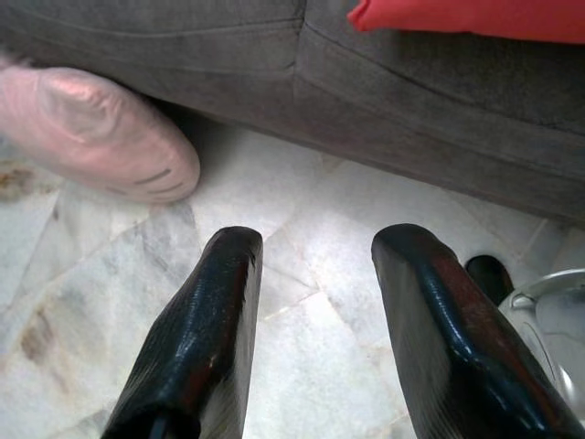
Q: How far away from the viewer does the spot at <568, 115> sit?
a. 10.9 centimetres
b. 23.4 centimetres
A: b
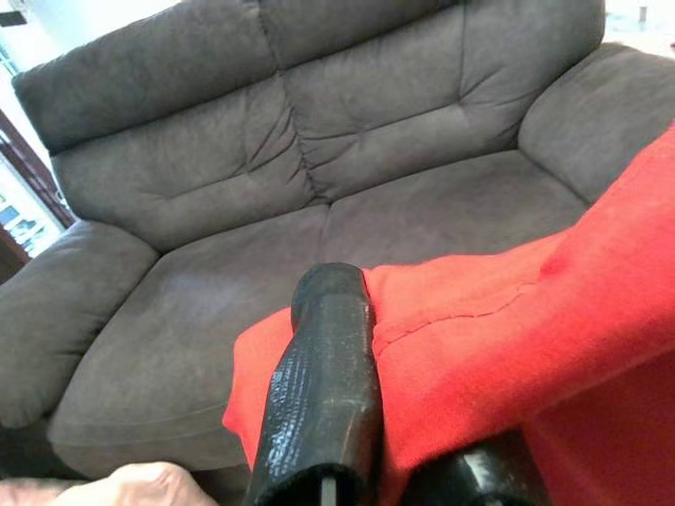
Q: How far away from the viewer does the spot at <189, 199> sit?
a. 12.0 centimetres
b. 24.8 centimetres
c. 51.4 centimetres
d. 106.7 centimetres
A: d
